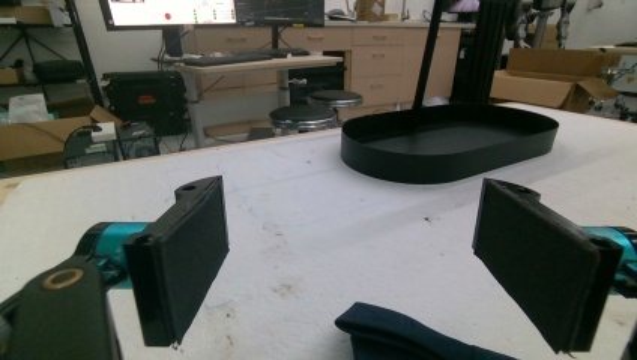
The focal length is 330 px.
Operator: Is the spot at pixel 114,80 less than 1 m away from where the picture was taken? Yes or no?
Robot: no
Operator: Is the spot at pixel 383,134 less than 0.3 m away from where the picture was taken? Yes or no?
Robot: no
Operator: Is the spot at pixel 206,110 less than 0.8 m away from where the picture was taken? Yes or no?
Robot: no
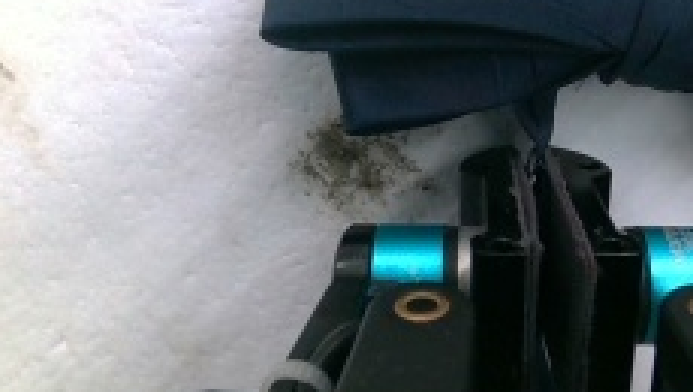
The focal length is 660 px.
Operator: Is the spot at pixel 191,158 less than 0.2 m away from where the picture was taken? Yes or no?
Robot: yes
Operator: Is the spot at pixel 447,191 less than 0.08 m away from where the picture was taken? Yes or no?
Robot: no
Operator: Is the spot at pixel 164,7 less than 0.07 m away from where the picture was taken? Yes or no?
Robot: no
